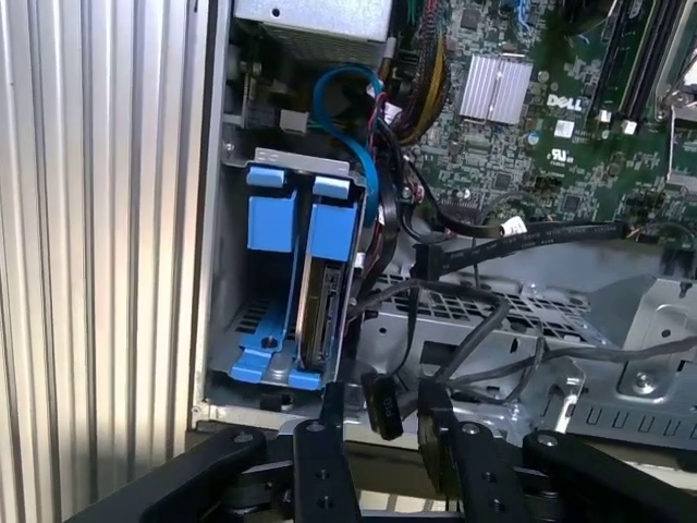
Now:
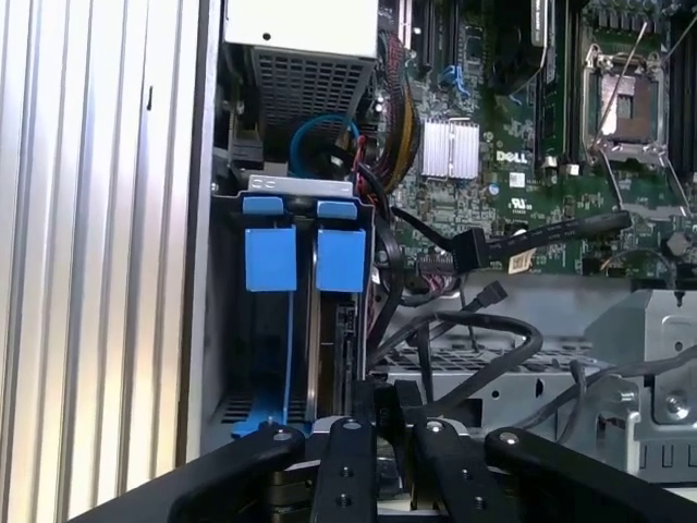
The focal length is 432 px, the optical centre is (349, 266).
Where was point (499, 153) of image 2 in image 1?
[551, 96]
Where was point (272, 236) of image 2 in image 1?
[272, 205]
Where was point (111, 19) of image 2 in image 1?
out of view
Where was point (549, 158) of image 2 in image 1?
[603, 112]
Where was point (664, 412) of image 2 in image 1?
[631, 385]
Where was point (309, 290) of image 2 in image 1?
[305, 249]
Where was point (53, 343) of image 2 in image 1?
[117, 229]
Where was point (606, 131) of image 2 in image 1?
[688, 81]
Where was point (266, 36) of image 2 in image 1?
[275, 12]
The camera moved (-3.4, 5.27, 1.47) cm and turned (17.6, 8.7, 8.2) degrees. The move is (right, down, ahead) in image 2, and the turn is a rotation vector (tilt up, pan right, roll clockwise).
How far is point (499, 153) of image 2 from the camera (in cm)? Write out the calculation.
In image 1: (551, 96)
Lens distortion: small
With the camera's turn undone = (551, 96) rotated by (-17.6, -8.7, -8.2) degrees = (451, 222)
Shift in y = 222 - 153 = 69 px
Pixels from centre = 222 - 266 = -44 px
Depth = (focal length * move down - pixels from centre * move ahead) / shift = (432 * 5.27 - (-44) * 1.47) / 69 = (2276.64 - (-64.68)) / 69 = 2341.32 / 69 = 33.9 cm
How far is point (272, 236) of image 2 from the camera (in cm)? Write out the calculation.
In image 1: (272, 205)
Lens distortion: small
With the camera's turn undone = (272, 205) rotated by (-17.6, -8.7, -8.2) degrees = (202, 356)
Shift in y = 356 - 236 = 120 px
Pixels from centre = 356 - 266 = 90 px
Depth = (focal length * move down - pixels from centre * move ahead) / shift = (432 * 5.27 - 90 * 1.47) / 120 = (2276.64 - 132.3) / 120 = 2144.34 / 120 = 17.9 cm
